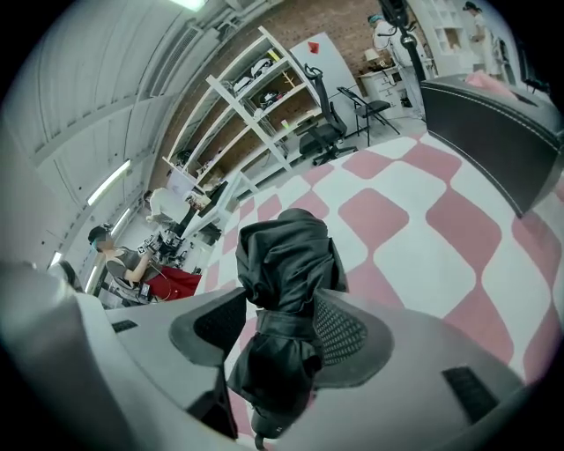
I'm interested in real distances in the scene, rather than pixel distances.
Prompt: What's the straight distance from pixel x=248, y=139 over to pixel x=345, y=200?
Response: 299 cm.

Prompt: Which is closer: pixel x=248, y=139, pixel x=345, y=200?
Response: Pixel x=345, y=200.

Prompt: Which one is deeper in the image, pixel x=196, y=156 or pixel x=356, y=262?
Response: Pixel x=196, y=156.

